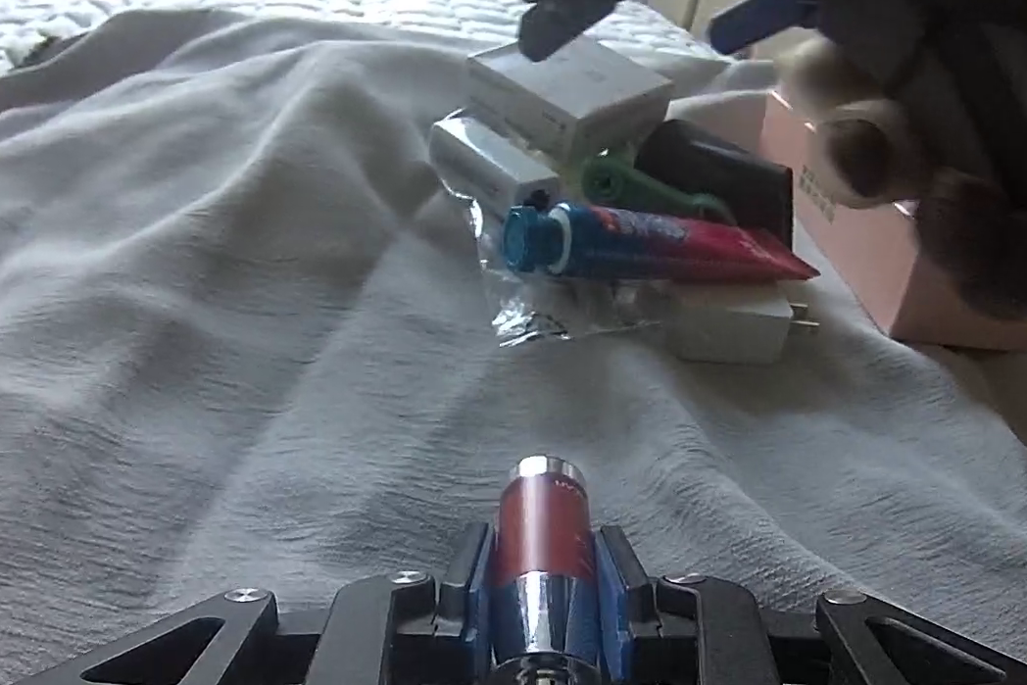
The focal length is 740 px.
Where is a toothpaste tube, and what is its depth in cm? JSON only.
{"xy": [637, 242], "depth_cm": 23.3}
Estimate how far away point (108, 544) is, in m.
0.133
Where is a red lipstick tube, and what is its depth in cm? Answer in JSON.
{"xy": [544, 539], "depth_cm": 12.3}
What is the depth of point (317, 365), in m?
0.205
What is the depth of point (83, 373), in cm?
16.5
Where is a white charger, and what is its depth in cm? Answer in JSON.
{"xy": [735, 325], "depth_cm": 24.0}
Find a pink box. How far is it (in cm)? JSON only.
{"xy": [911, 284], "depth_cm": 26.6}
